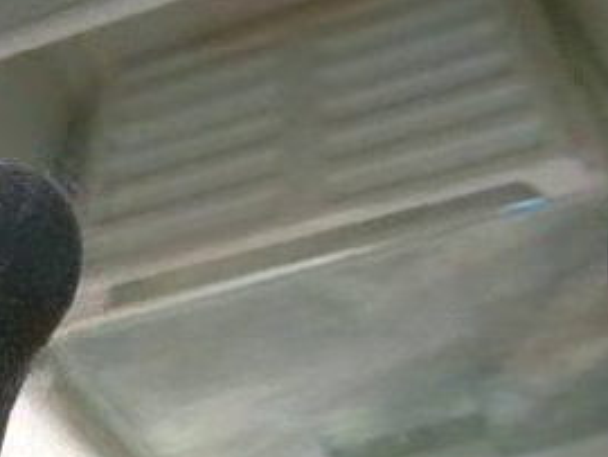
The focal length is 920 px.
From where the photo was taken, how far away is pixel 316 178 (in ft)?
1.74

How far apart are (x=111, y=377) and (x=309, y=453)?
0.15 meters

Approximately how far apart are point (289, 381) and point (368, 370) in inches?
1.97

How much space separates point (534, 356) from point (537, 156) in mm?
157

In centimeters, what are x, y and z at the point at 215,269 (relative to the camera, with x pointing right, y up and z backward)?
(-5.1, -2.3, -52.4)

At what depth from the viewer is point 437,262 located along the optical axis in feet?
1.71

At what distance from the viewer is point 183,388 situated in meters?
0.58

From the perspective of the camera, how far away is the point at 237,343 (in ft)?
1.83

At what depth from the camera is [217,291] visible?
524 mm

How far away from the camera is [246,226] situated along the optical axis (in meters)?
0.52

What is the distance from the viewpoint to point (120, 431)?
0.60 m

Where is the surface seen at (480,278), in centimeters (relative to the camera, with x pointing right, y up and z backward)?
(10.1, -2.8, -53.0)

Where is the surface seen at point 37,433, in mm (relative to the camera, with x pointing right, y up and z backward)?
(-160, -122, -554)

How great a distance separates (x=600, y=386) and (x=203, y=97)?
0.33m

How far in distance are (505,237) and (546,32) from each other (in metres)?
0.14

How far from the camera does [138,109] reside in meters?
0.66

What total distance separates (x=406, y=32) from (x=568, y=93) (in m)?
0.14

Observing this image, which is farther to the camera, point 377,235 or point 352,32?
point 352,32

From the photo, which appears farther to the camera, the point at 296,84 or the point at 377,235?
the point at 296,84

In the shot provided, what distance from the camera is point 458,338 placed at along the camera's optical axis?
0.57 meters
